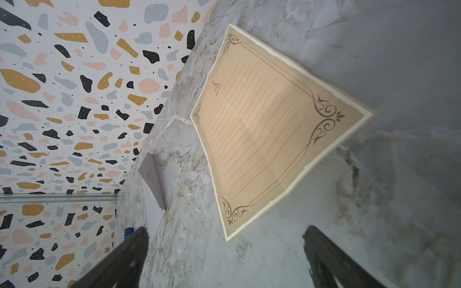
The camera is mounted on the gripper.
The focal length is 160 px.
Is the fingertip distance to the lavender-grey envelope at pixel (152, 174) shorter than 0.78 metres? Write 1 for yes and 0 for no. 1
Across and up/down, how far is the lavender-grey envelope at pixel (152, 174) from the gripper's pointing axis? left 0.203 metres, then down 0.189 metres
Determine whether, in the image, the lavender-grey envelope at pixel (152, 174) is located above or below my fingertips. above
